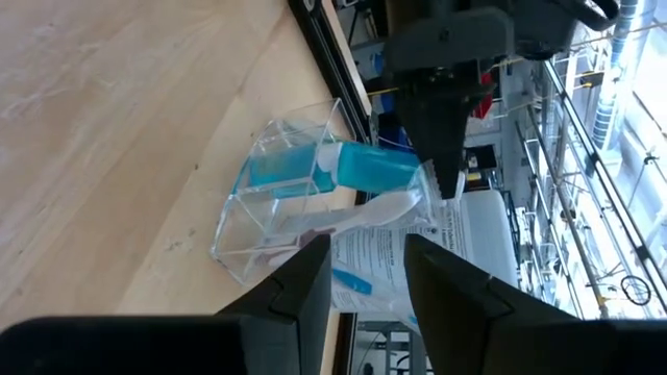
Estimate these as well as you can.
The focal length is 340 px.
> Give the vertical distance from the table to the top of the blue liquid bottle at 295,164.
7.9 centimeters
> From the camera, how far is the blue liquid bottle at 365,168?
25.4 centimeters
